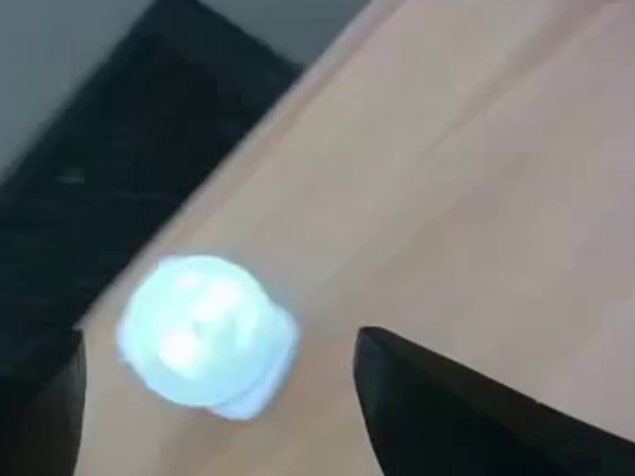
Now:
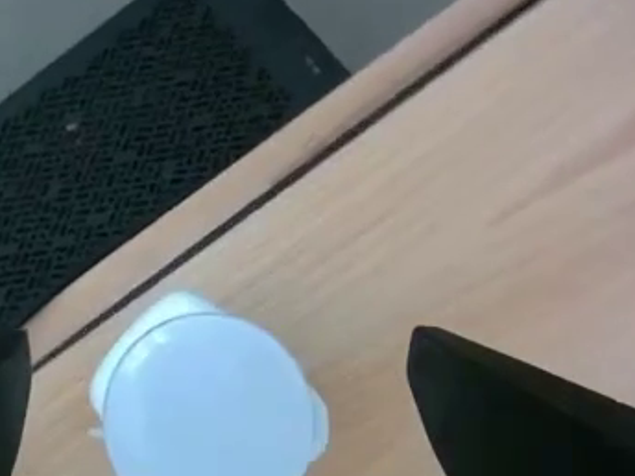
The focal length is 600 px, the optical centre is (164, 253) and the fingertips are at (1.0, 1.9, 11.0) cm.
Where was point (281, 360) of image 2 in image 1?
[253, 285]
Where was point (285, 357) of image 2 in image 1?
[255, 283]
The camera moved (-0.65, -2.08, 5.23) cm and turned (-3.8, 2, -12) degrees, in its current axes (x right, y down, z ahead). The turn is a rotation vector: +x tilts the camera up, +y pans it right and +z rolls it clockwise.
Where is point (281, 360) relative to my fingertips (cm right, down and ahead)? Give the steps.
Same point in image 1: (253, 285)
Lens distortion: small
With the camera's turn undone = (253, 285) rotated by (3.8, -2, 12) degrees = (227, 261)
Parallax in y = 261 - 360 = -99 px
Pixels from centre = 261 - 253 = 8 px
Depth = (focal length · move down - pixels from centre · move ahead) / parallax = (600 · (-2.08) - 8 · 5.23) / (-99) = (-1248 - 41.84) / (-99) = -1289.84 / (-99) = 13.0 cm
Right of the camera = (x - centre x) · depth / focal length = (281 - 164) · 13.0 / 600 = 2.5 cm
Down from the camera = (y - centre y) · depth / focal length = (360 - 253) · 13.0 / 600 = 2.3 cm
From the fingertips = (right, down, depth) - fingertips = (2.5, 2.3, 13.0) - (1.0, 1.9, 11.0) = (1.5, 0.4, 2.0) cm
Between the fingers? no
